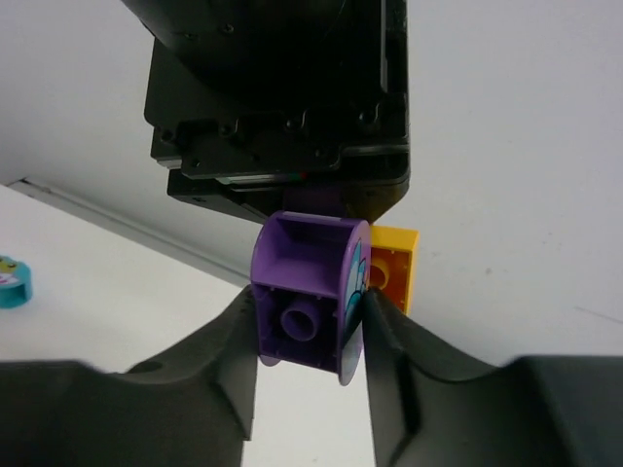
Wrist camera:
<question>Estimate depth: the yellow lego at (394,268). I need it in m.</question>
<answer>0.158</answer>
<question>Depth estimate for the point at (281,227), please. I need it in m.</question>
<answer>0.126</answer>
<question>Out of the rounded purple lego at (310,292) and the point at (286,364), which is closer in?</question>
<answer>rounded purple lego at (310,292)</answer>
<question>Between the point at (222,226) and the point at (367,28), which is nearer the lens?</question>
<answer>point at (367,28)</answer>
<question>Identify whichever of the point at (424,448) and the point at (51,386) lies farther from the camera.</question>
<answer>point at (424,448)</answer>
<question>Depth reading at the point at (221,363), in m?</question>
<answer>0.078</answer>
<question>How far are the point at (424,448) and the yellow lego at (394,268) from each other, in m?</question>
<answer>0.099</answer>
